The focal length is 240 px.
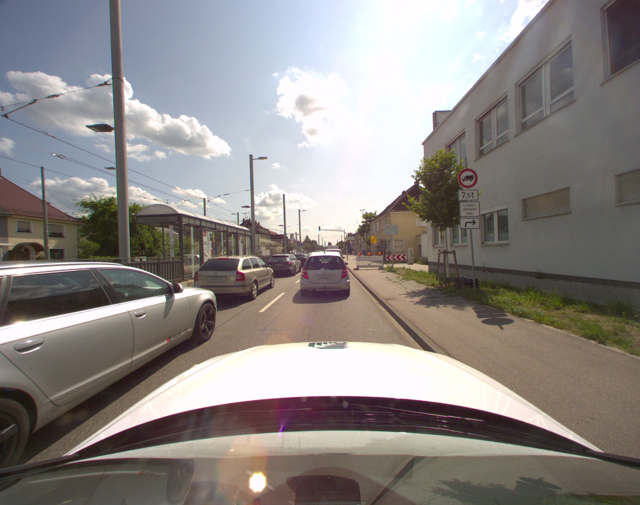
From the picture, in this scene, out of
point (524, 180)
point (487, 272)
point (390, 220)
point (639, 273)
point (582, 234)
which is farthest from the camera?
point (390, 220)

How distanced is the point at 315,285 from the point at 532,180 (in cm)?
966

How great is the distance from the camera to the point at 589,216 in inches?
300

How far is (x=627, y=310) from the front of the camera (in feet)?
14.9

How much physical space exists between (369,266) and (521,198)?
10664 millimetres

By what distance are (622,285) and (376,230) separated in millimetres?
31122

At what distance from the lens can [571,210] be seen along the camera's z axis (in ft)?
26.8

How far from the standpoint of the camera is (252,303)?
7243 millimetres

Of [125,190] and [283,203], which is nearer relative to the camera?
[125,190]

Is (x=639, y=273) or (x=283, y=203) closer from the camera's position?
(x=639, y=273)

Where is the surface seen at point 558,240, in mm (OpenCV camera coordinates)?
(8494, -398, 8676)

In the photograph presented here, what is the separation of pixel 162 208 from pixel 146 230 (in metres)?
33.4

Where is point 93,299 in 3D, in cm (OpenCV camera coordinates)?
(-255, 53, 264)

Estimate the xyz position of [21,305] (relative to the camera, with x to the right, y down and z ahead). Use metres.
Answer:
(-3.22, 0.57, 2.54)

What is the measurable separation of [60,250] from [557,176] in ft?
147

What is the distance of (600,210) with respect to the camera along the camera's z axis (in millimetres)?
7296

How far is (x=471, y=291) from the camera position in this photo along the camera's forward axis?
260 inches

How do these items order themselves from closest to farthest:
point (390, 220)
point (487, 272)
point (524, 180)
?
point (524, 180)
point (487, 272)
point (390, 220)

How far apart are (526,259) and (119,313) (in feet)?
43.0

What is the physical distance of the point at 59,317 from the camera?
2416 mm

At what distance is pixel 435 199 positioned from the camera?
9228 mm

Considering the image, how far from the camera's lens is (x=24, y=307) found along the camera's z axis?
255 cm

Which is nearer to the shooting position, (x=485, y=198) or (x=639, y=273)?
(x=639, y=273)
